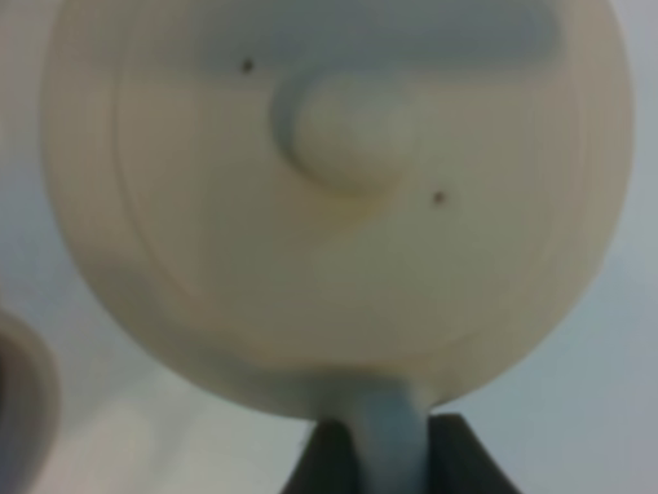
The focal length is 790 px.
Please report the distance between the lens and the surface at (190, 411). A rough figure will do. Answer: 27 centimeters
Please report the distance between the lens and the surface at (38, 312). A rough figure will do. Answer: 21 centimeters
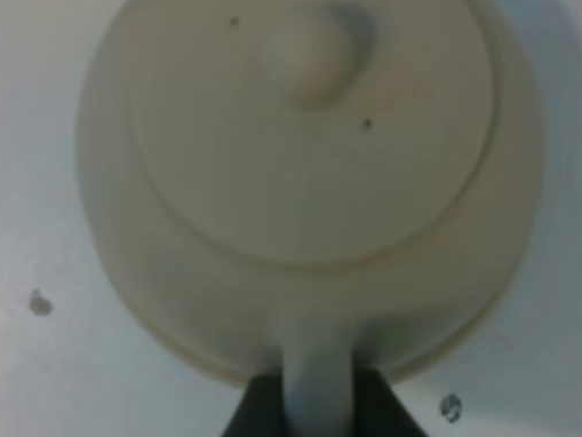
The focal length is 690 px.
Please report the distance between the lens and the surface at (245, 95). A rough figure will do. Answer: 15 centimeters
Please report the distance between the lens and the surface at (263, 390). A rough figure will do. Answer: 11 centimeters
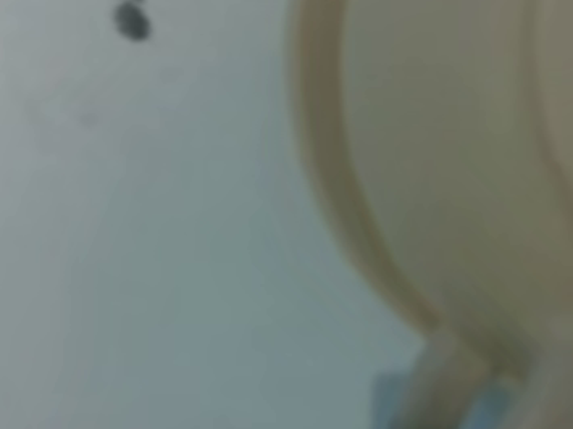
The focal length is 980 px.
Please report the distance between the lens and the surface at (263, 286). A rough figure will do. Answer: 16 centimeters
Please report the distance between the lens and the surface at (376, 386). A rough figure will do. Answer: 17 centimeters
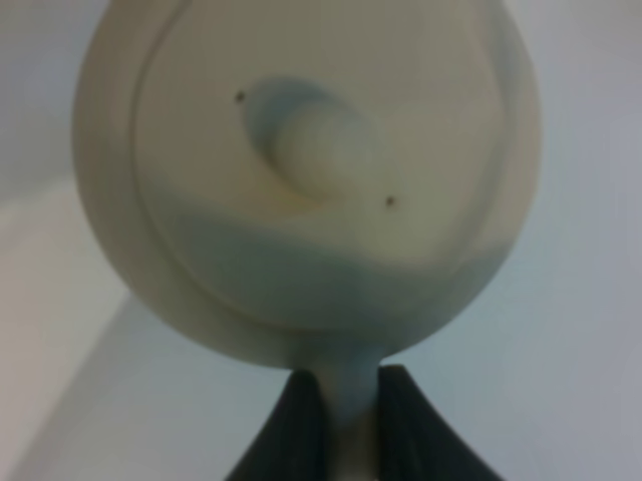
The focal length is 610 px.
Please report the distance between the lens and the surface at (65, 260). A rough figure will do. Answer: 25 centimeters
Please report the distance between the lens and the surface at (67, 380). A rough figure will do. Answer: 33 centimeters
